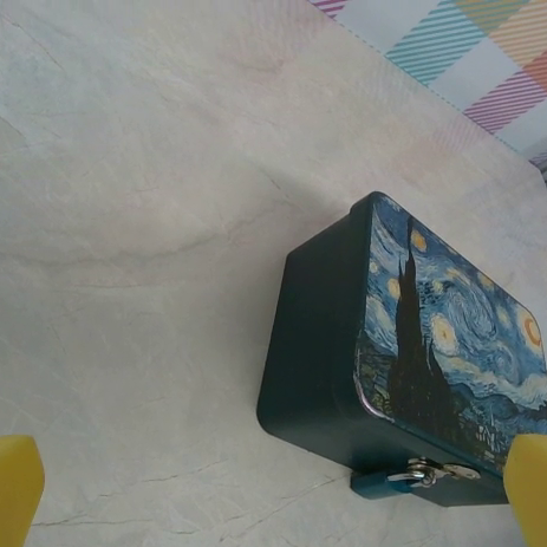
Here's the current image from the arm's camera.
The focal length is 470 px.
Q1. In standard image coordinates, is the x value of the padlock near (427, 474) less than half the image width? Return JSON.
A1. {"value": "no"}

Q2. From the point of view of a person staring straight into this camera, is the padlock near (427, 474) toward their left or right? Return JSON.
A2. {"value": "left"}

